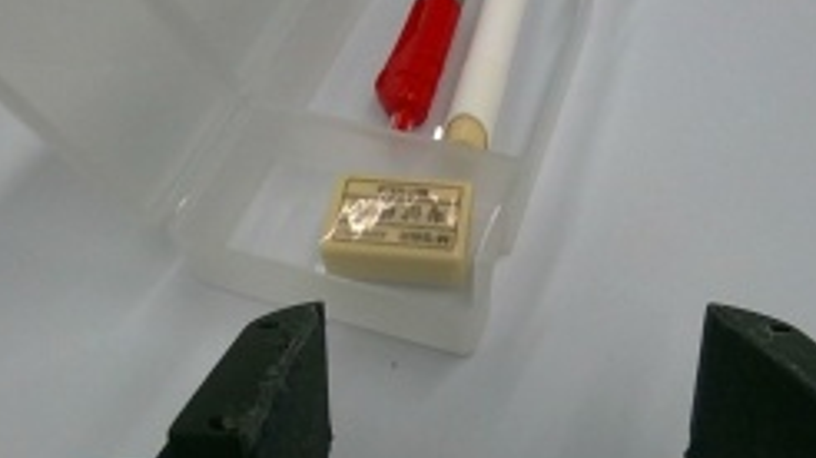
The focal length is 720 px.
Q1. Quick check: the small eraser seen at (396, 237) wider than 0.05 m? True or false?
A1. false

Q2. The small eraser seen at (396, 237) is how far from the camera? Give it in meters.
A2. 0.159 m

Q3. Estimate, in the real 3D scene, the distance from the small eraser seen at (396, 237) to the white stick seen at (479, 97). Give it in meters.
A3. 0.048 m

